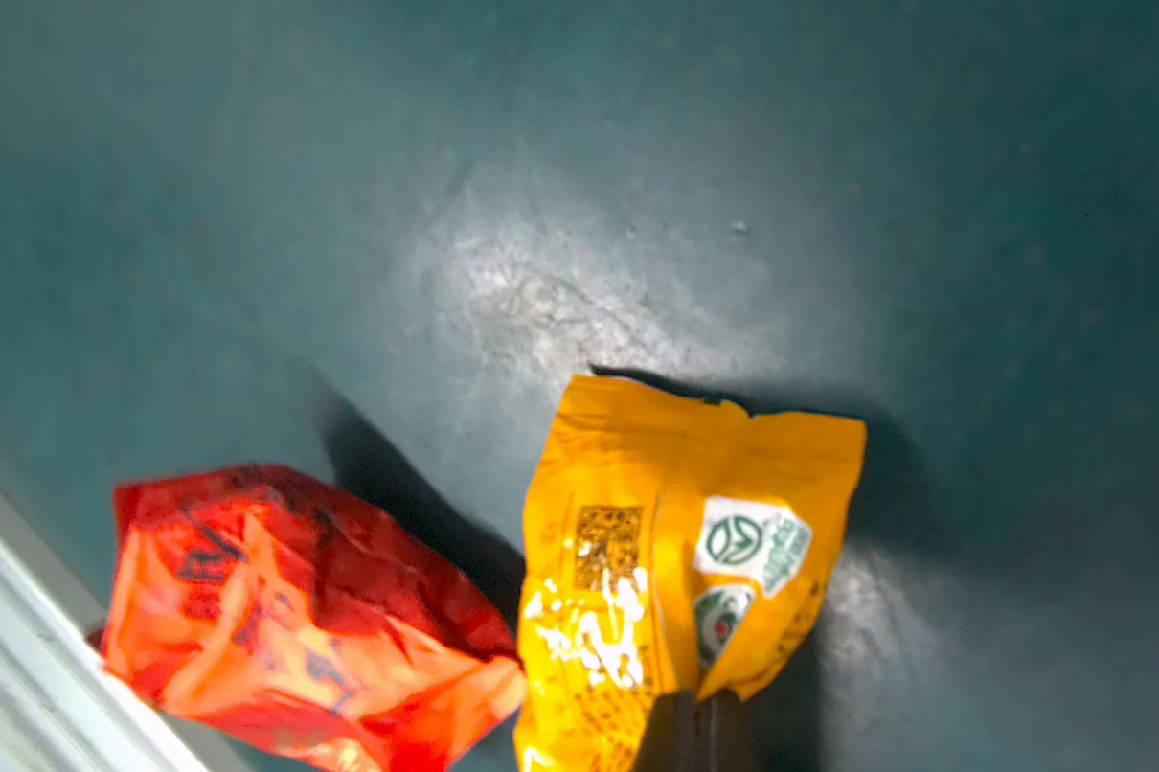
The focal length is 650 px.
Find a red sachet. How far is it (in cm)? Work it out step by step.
Position in the image: (296, 628)
Edges: (118, 530), (494, 726)
Size in pixels = √((494 - 118)² + (726 - 530)²) = 424 px
Physical size ≈ 8.5 cm
Depth = focal length · physical size / size in pixels = 650 · 8.5 / 424 = 13.0 cm
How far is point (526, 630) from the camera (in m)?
0.106
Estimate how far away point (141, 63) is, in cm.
14.9
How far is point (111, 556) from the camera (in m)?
0.196
